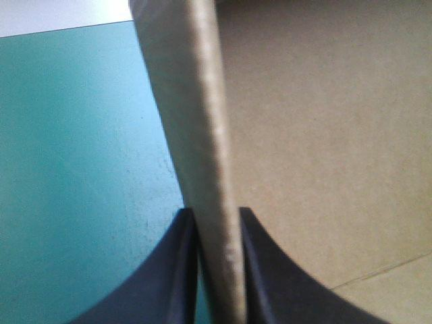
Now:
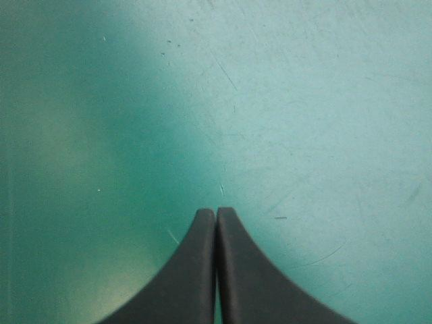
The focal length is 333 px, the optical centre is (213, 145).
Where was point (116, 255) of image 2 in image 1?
out of view
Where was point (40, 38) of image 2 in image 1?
out of view
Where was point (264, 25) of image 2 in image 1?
out of view
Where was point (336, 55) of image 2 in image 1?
out of view
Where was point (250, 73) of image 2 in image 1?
out of view
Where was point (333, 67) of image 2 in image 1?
out of view
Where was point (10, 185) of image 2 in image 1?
out of view
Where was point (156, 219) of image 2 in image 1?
out of view
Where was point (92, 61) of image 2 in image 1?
out of view
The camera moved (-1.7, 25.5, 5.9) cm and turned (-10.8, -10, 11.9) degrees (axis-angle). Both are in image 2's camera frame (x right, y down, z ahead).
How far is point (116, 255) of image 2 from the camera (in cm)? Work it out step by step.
Match in image 1: out of view, so can't triangulate
Estimated depth ≈ 26.2 cm
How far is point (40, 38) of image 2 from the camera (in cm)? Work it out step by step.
Match in image 1: out of view, so can't triangulate
Estimated depth ≈ 33.0 cm
